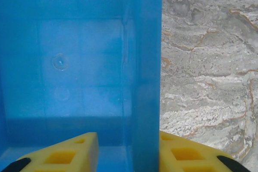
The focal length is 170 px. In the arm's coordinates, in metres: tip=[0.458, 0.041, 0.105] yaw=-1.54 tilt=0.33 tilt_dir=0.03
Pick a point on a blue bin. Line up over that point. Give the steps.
Blue bin: at (142, 79)
Where the gripper would land: (122, 138)
Offset right in the image ≈ 0.007 m
Offset up in the image ≈ 0.037 m
Image right, in the arm's axes = (cos(yaw), sin(yaw)) = (cos(-1.54), sin(-1.54)) = (0.031, -1.000)
Image up, in the arm's axes = (-sin(yaw), cos(yaw)) = (1.000, 0.031)
Move = offset right * image right + offset up * image up = 0.007 * (0.031, -1.000) + 0.037 * (1.000, 0.031) = (0.037, -0.006) m
Goal = tip + move = (0.458, 0.041) + (0.037, -0.006) = (0.495, 0.035) m
Distance to move = sqrt(0.037^2 + (-0.006)^2) = 0.037 m
Lined up already (within 0.02 m)? 0.037 >= 0.02, so no
